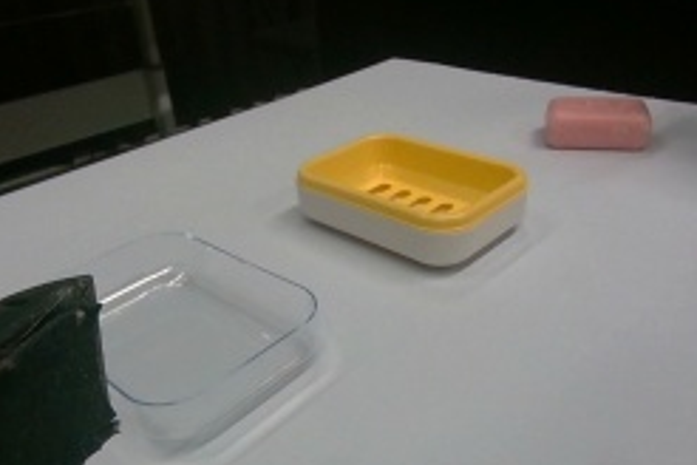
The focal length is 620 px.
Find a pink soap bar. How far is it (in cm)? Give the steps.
Location: (587, 120)
Opposite edges: (548, 123), (650, 123)
Span in the image = 650 - 548 = 102 px
True span ≈ 7.5 cm
Distance from the camera = focal length * true span / span in the image = 620 * 7.5 / 102 = 45.6 cm
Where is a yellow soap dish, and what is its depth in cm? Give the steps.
Location: (429, 188)
Opposite edges: (302, 170), (513, 226)
Span in the image = sqrt((513 - 302)^2 + (226 - 170)^2) = 218 px
True span ≈ 13.8 cm
Distance from the camera = focal length * true span / span in the image = 620 * 13.8 / 218 = 39.2 cm
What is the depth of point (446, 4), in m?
1.12
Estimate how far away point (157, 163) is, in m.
0.52
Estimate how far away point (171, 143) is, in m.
0.56
